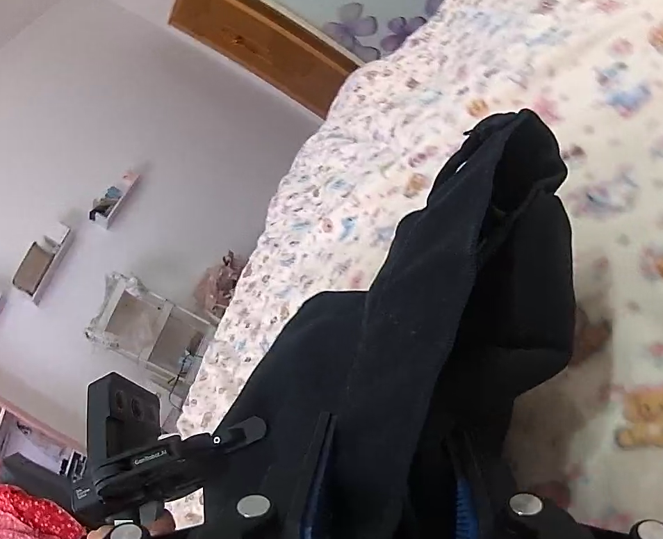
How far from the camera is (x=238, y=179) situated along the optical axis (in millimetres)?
3078

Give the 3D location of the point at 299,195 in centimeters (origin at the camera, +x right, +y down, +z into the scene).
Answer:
(-7.9, -17.8, 101.4)

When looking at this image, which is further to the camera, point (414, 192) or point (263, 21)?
point (263, 21)

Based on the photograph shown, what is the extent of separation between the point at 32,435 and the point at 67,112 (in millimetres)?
2161

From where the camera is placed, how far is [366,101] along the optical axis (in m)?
0.99

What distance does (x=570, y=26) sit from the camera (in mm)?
334

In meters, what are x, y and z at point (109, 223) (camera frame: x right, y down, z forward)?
(-1.449, -0.325, 2.510)

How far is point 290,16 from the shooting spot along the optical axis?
7.265 ft

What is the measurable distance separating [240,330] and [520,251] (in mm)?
795

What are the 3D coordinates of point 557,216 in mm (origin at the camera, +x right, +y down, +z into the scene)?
(72, -19, 125)

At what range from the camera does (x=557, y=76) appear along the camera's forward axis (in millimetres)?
300

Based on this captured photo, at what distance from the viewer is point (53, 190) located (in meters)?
2.37

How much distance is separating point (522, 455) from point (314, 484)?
0.428 ft

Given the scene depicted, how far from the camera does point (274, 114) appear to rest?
3433 mm

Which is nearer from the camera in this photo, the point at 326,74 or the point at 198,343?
the point at 198,343

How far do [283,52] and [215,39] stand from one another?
2.150ft

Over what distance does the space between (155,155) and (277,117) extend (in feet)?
3.66

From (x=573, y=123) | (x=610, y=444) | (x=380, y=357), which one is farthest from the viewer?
(x=573, y=123)

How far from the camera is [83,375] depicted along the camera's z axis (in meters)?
2.16

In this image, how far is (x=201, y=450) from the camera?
0.998 ft

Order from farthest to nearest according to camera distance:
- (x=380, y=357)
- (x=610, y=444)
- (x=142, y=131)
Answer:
(x=142, y=131), (x=610, y=444), (x=380, y=357)

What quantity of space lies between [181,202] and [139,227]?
0.34 metres

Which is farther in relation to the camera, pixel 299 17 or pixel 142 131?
pixel 142 131
